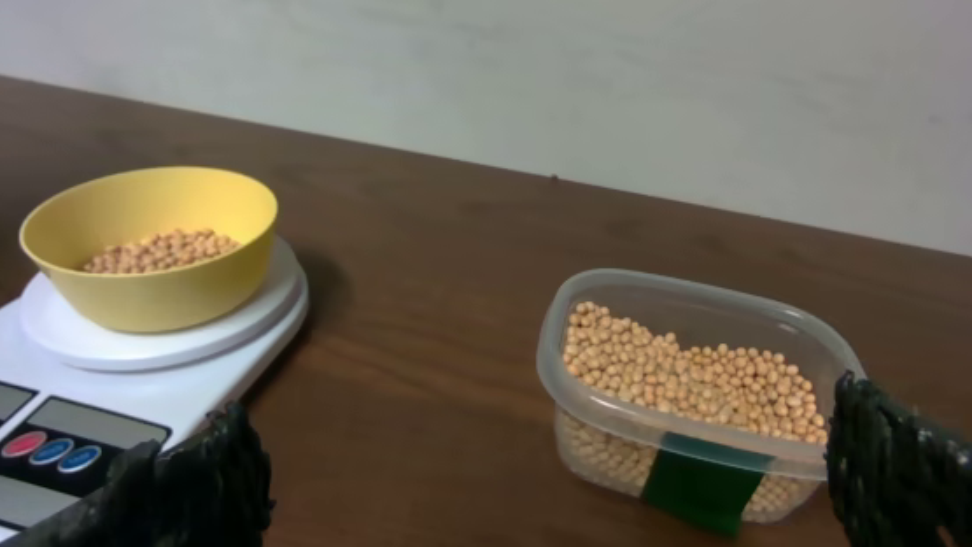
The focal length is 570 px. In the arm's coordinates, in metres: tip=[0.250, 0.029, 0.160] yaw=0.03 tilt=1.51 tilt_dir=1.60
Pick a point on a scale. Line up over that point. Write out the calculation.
Scale: pixel (90, 390)
Where the gripper would land: below the image
Offset right in the image ≈ -0.201 m
Offset up in the image ≈ 0.141 m
Image right, in the arm's axes = (cos(yaw), sin(yaw)) = (cos(0.03), sin(0.03)) = (1.000, 0.030)
Image up, in the arm's axes = (-sin(yaw), cos(yaw)) = (-0.030, 1.000)
Move = offset right × image right + offset up × image up = -0.201 × (1.000, 0.030) + 0.141 × (-0.030, 1.000) = (-0.205, 0.135) m
Target = tip + move = (0.250, 0.029) + (-0.205, 0.135) = (0.045, 0.164) m
Distance to move = √((-0.205)² + 0.135²) = 0.245 m
Lined up before moving (within 0.02 m)? 0.245 ≥ 0.02, so no
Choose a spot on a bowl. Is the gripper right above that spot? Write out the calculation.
Bowl: pixel (133, 206)
Where the gripper would land: below the image
Offset right in the image ≈ -0.232 m
Offset up in the image ≈ 0.243 m
Image right, in the arm's axes = (cos(yaw), sin(yaw)) = (cos(0.03), sin(0.03)) = (1.000, 0.030)
Image up, in the arm's axes = (-sin(yaw), cos(yaw)) = (-0.030, 1.000)
Move = offset right × image right + offset up × image up = -0.232 × (1.000, 0.030) + 0.243 × (-0.030, 1.000) = (-0.239, 0.236) m
Target = tip + move = (0.250, 0.029) + (-0.239, 0.236) = (0.011, 0.265) m
Distance to move = √((-0.239)² + 0.236²) = 0.336 m
Lined up (within 0.02 m)? 0.336 ≥ 0.02, so no
